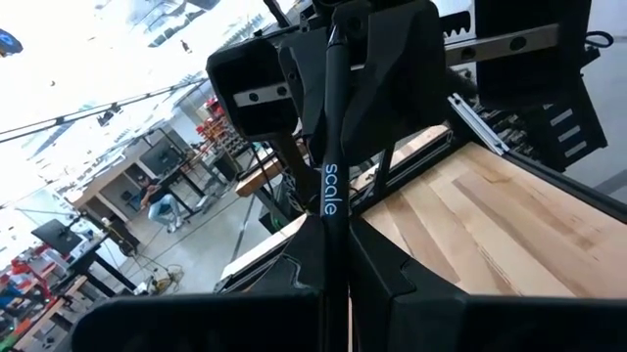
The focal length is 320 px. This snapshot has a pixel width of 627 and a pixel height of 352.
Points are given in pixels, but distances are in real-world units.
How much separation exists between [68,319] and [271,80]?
4.280 m

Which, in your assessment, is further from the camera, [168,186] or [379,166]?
[168,186]

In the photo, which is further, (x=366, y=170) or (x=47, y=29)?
(x=47, y=29)

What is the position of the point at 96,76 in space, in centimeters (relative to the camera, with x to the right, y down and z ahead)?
(-302.5, -141.3, 433.5)

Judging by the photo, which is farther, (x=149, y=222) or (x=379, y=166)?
(x=149, y=222)

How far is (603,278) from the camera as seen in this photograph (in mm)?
326

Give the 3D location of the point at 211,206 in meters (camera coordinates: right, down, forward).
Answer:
(-1.868, 0.499, 5.667)

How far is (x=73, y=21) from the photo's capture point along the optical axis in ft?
11.940

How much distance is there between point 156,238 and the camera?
5.273m

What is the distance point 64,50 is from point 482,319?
5.024m

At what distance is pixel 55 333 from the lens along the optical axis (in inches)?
122.88

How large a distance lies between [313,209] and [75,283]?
154.41 inches

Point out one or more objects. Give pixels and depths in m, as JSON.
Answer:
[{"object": "black pen", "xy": [331, 167], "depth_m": 0.106}]

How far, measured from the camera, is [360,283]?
7.9cm

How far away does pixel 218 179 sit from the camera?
583.7 centimetres

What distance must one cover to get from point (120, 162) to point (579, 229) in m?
5.614

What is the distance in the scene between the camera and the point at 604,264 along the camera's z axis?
0.336 m

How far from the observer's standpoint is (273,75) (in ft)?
0.628
